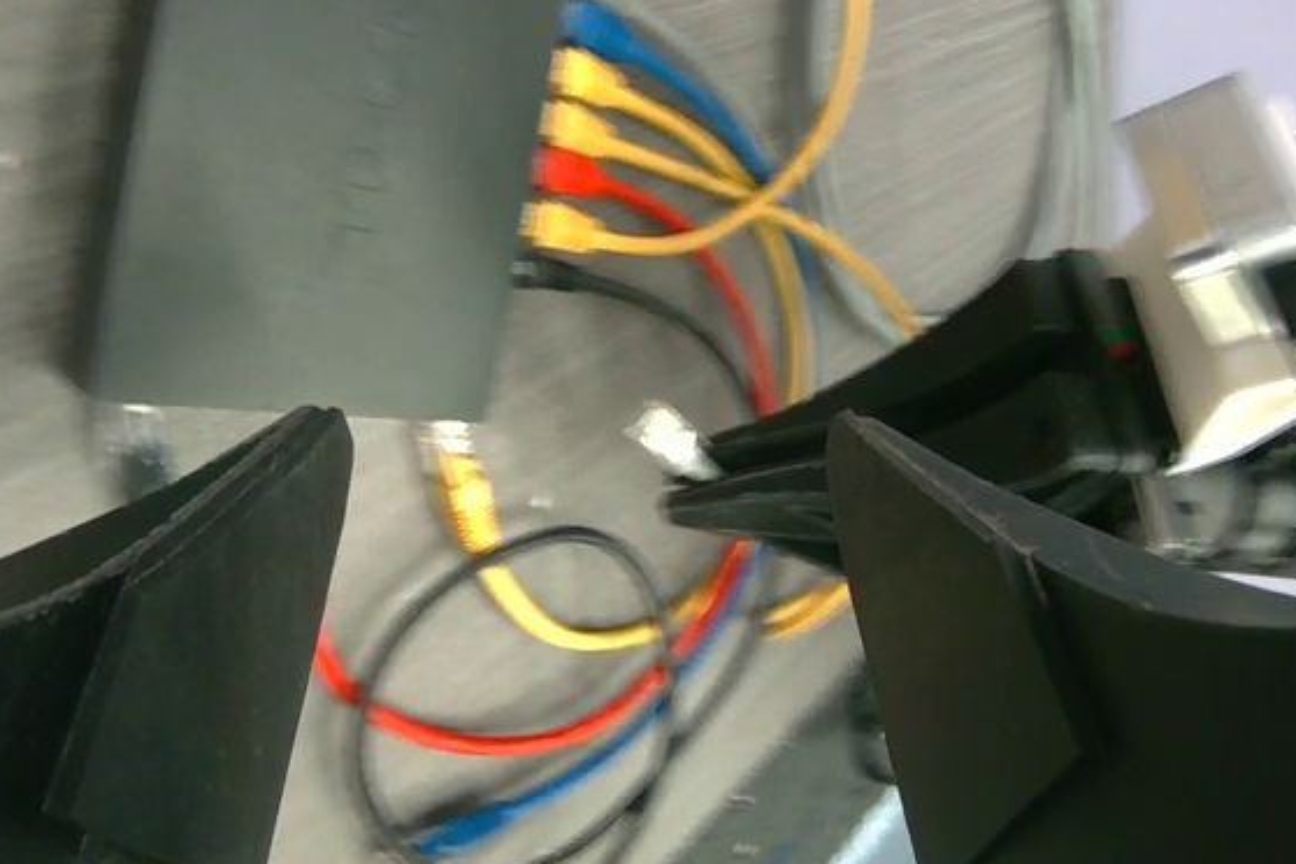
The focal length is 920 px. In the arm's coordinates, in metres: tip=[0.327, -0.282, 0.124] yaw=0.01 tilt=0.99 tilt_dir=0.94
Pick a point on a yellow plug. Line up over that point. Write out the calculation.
Yellow plug: at (556, 226)
Going straight down, the gripper lands at: (341, 359)
Gap right in the image ≈ 0.071 m
Gap up in the image ≈ 0.028 m
Image right, in the arm's axes = (cos(yaw), sin(yaw)) = (cos(0.01), sin(0.01)) = (1.000, 0.010)
Image up, in the arm's axes = (-sin(yaw), cos(yaw)) = (-0.010, 1.000)
Move = gap right × image right + gap up × image up = 0.071 × (1.000, 0.010) + 0.028 × (-0.010, 1.000) = (0.071, 0.029) m
New position = tip + move = (0.327, -0.282) + (0.071, 0.029) = (0.398, -0.253) m
Distance to move = √(0.071² + 0.029²) = 0.077 m
Already lined up (within 0.02 m)? 0.077 ≥ 0.02, so no
